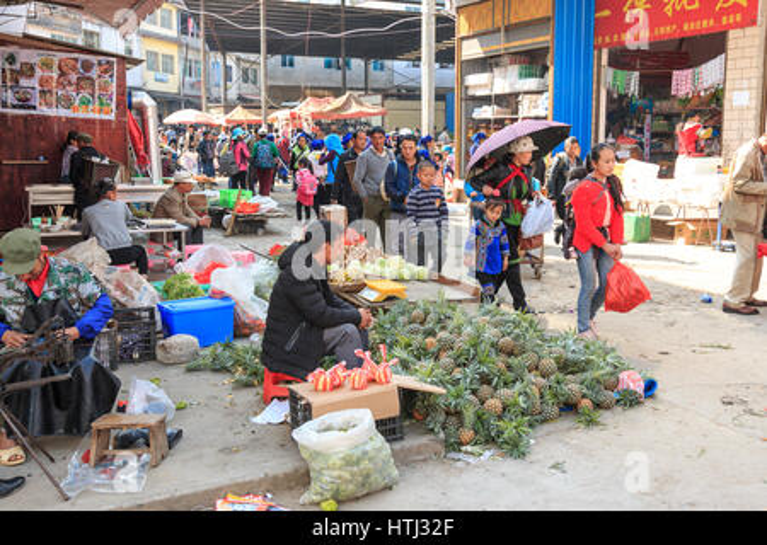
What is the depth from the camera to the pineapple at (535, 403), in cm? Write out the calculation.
Edges: (535, 387), (535, 415)
True size across the view ≈ 18.5 cm
Size in pixels = 415 − 387 = 28 px
Focal length ≈ 720 px
Distance = focal length × true size / size in pixels = 720 × 18.5 / 28 = 475.7 cm
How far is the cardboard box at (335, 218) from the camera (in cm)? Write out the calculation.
Edges: (320, 207), (347, 221)
True size across the view ≈ 30.1 cm
Size in pixels = √((347 − 320)² + (221 − 207)²) = 30 px
Distance = focal length × true size / size in pixels = 720 × 30.1 / 30 = 722.4 cm
